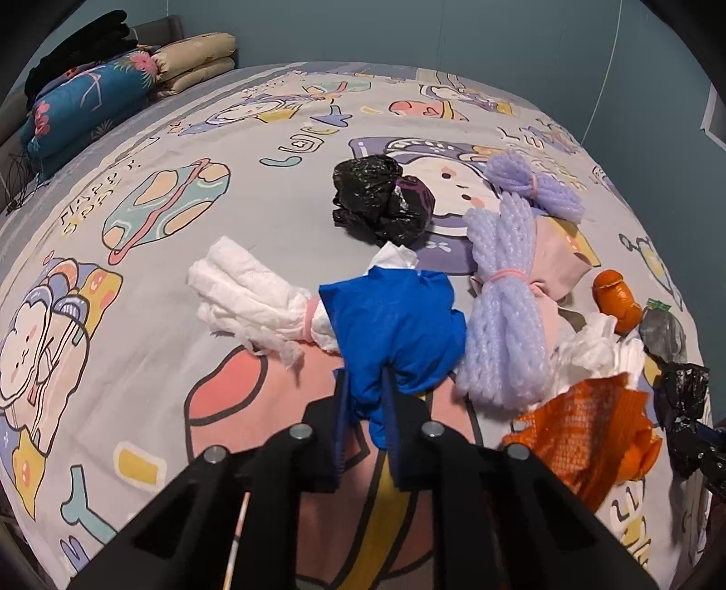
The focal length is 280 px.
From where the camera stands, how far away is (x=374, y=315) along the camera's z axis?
122 mm

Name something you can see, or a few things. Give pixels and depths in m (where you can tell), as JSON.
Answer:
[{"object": "lilac foam net", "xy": [504, 309]}, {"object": "blue plastic bag", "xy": [395, 322], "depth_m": 0.119}, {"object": "floral bolster", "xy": [82, 109]}]

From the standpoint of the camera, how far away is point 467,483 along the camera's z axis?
0.056 m

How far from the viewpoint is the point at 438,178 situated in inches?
10.85

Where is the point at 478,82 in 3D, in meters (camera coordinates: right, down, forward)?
(0.560, -1.095, 0.933)

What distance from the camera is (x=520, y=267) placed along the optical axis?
152 millimetres

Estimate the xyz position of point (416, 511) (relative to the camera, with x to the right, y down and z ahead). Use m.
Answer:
(0.025, 0.095, 0.103)

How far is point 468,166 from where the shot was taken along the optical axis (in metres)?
0.297

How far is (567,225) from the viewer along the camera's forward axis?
24.9 cm

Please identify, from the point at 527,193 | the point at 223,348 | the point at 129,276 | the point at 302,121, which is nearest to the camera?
the point at 223,348

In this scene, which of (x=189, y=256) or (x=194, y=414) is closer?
(x=194, y=414)

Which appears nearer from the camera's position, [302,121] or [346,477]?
[346,477]

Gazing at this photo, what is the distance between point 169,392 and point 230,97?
0.763 m

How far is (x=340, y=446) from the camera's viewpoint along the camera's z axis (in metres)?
0.077

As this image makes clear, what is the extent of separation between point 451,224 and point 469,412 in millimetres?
159

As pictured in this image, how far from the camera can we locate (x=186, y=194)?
0.244 metres

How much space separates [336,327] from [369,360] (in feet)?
0.072

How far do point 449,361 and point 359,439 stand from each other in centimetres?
5.8
